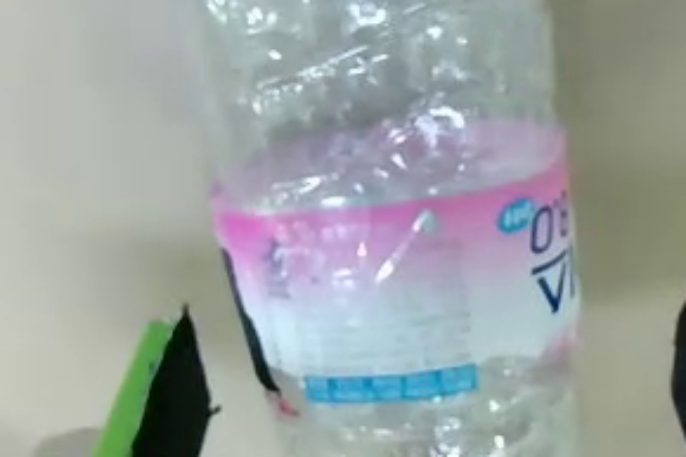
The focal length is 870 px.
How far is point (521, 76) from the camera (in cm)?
11.8
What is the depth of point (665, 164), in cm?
16.6
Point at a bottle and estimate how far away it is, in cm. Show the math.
Location: (389, 226)
Edge pixels: (217, 223), (567, 189)
Apparent size = √((567 − 217)² + (223 − 189)²) = 352 px
Actual size ≈ 5.1 cm
Depth = focal length × actual size ÷ apparent size = 870 × 5.1 ÷ 352 = 12.6 cm
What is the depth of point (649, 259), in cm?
17.1
